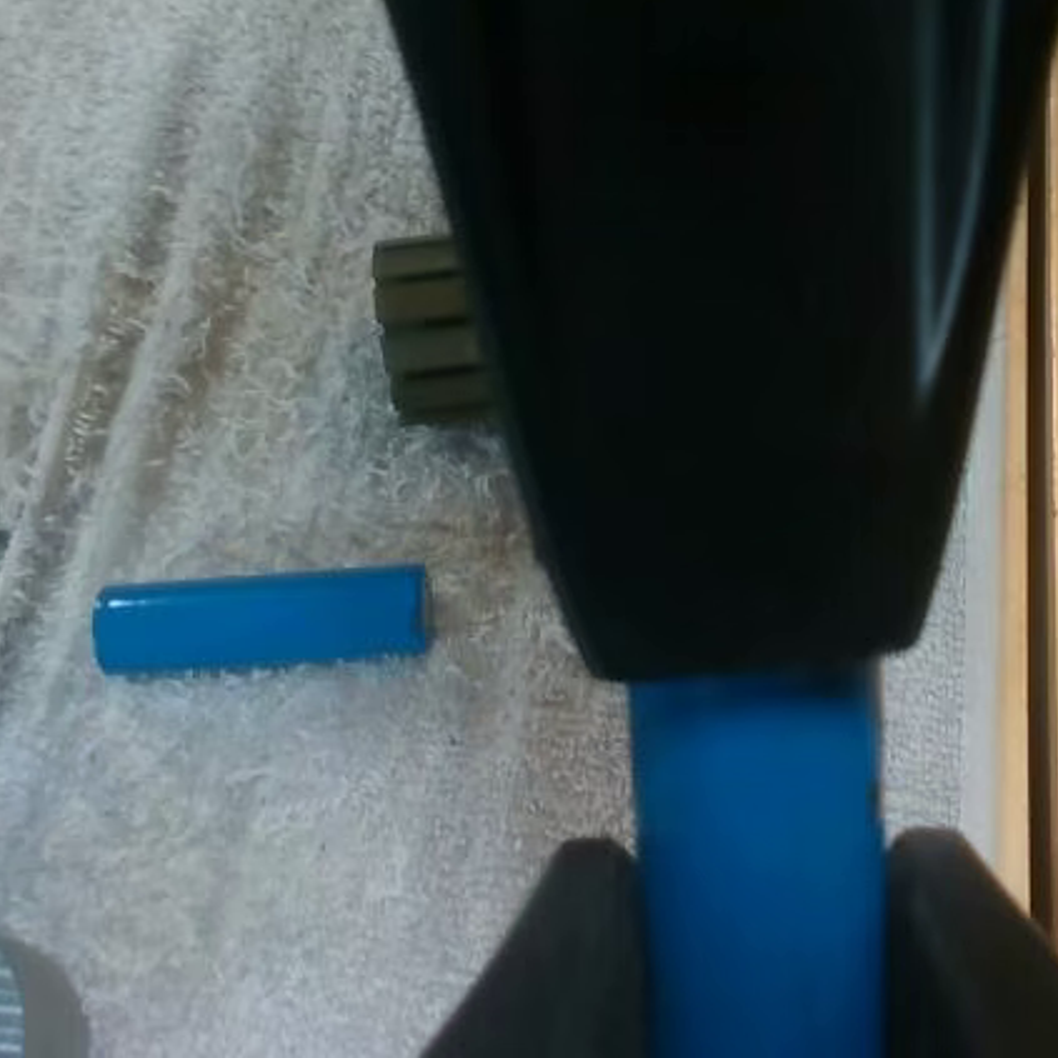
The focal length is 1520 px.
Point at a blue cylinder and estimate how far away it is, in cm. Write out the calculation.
Position in the image: (754, 819)
Edge pixels: (644, 875), (881, 864)
Apparent span = sqrt((881 - 644)**2 + (875 - 864)**2) = 237 px
Physical span ~ 1.4 cm
Distance from the camera = focal length * physical span / apparent span = 1520 * 1.4 / 237 = 9.0 cm
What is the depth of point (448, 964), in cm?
28.8
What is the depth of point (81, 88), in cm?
38.0
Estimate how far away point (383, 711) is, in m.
0.310
